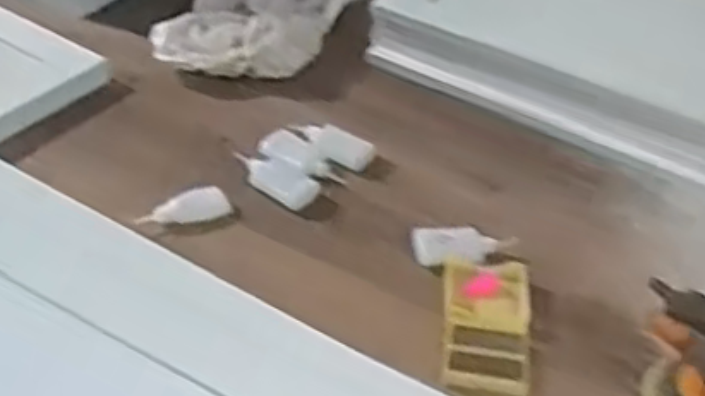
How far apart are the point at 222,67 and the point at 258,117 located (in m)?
0.087

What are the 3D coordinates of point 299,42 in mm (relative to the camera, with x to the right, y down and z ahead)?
(-64, -189, 1175)

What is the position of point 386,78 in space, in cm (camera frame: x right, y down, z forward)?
(4.2, -14.6, 118.2)

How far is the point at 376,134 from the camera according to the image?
1089 millimetres

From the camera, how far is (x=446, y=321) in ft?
2.907

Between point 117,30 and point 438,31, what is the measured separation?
0.480 metres

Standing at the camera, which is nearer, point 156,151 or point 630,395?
point 630,395

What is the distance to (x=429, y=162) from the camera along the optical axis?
105.8 cm

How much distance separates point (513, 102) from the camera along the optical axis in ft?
3.744

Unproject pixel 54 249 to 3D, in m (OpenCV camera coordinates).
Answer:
(-0.248, 0.043, 0.804)

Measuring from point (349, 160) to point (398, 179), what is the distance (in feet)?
0.191

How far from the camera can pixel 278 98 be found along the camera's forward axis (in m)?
1.136

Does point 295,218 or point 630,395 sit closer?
point 630,395

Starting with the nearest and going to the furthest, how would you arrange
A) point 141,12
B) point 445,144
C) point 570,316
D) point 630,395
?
1. point 630,395
2. point 570,316
3. point 445,144
4. point 141,12

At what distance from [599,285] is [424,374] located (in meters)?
0.233

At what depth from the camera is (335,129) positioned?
1076mm

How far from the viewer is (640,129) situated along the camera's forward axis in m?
1.101

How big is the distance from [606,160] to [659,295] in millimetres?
260

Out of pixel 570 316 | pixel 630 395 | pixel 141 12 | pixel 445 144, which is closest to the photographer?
pixel 630 395

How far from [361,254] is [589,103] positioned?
1.153 ft

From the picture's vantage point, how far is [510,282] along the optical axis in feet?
3.053

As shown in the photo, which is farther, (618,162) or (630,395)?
(618,162)

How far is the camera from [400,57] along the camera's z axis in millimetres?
1189
